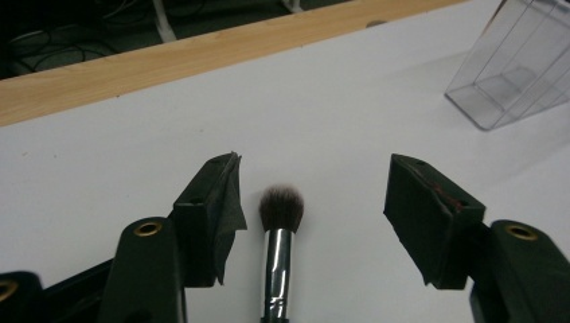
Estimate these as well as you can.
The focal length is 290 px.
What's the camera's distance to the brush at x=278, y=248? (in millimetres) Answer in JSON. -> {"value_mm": 181}
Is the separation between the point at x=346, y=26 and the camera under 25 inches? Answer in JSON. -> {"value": true}
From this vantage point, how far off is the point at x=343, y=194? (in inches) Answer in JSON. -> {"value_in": 9.0}
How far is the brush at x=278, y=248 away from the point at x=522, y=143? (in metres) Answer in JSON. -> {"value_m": 0.251}
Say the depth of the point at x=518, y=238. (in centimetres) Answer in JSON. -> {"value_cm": 6.4}
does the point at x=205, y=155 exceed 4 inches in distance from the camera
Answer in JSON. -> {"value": true}
